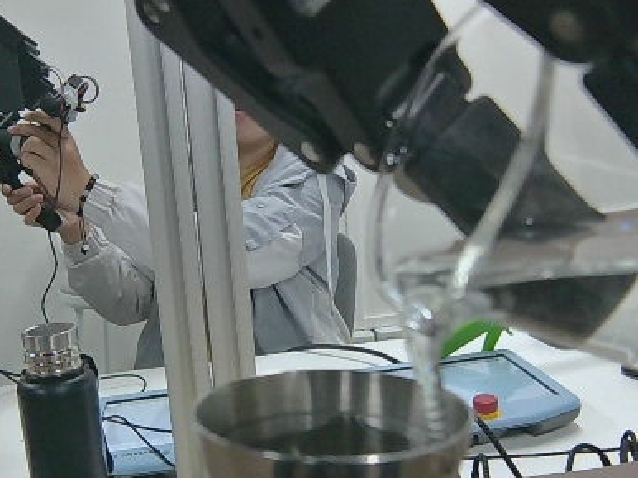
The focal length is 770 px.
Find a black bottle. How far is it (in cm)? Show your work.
Position in the image: (58, 384)
Edges: (25, 435), (100, 424)
Size in the image = √((100 - 25)² + (435 - 424)²) = 76 px
Actual size ≈ 6.6 cm
Distance from the camera = focal length × actual size / size in the image = 770 × 6.6 / 76 = 66.9 cm
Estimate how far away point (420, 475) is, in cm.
13.3
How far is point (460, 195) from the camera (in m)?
0.158
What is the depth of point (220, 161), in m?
0.499
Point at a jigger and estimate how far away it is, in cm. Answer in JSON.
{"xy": [329, 463], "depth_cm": 13.2}
